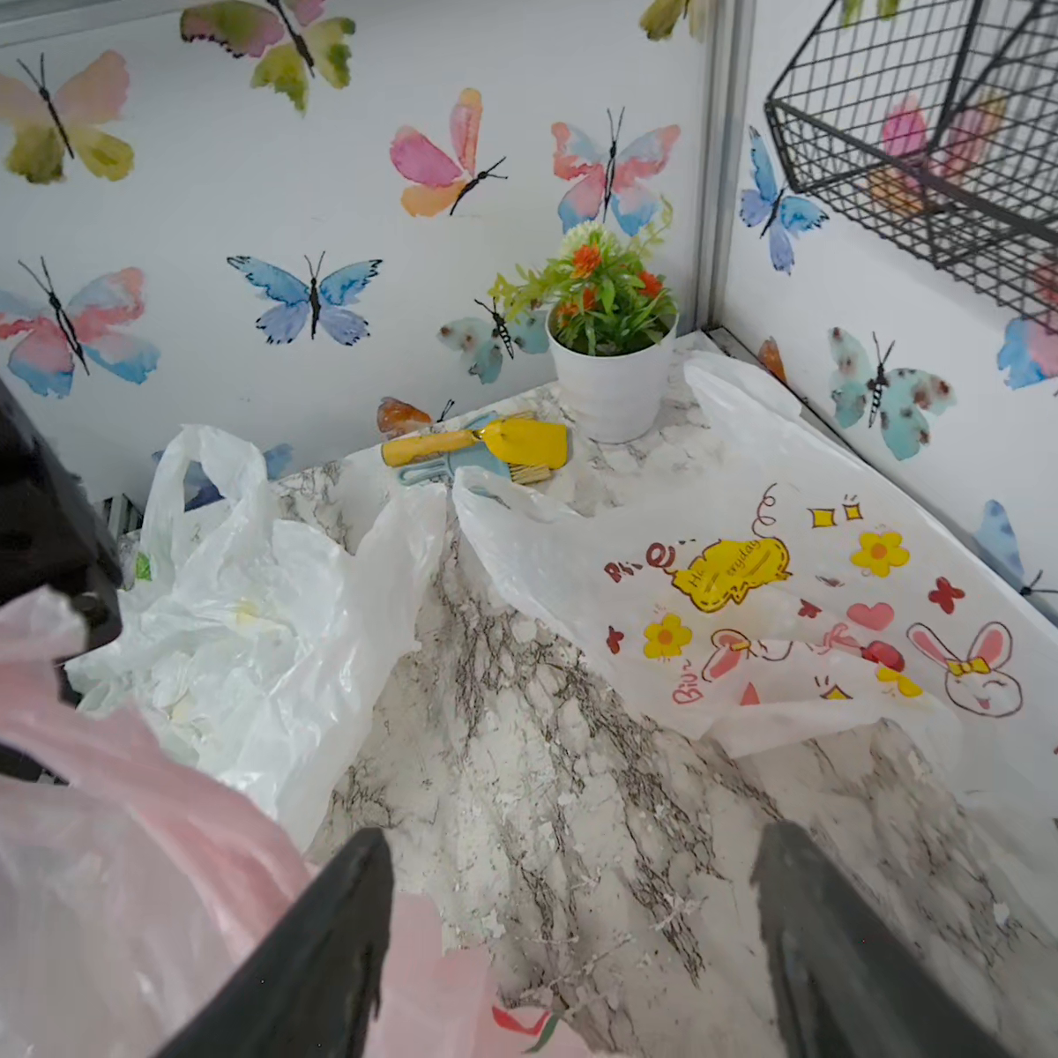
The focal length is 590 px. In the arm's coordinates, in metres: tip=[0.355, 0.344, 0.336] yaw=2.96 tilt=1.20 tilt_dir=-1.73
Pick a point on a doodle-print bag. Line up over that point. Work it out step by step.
Doodle-print bag: at (807, 622)
Spot straight below the gripper: (599, 1034)
Offset right in the image ≈ 0.149 m
Offset up in the image ≈ 0.197 m
Image right, in the arm's axes = (cos(yaw), sin(yaw)) = (cos(2.96), sin(2.96)) = (-0.984, 0.181)
Image up, in the arm's axes = (-sin(yaw), cos(yaw)) = (-0.181, -0.984)
Move = offset right * image right + offset up * image up = 0.149 * (-0.984, 0.181) + 0.197 * (-0.181, -0.984) = (-0.182, -0.167) m
New position = tip + move = (0.355, 0.344) + (-0.182, -0.167) = (0.173, 0.177) m
Length of the move = sqrt((-0.182)^2 + (-0.167)^2) = 0.247 m
Lined up before moving (within 0.02 m)? 0.247 >= 0.02, so no
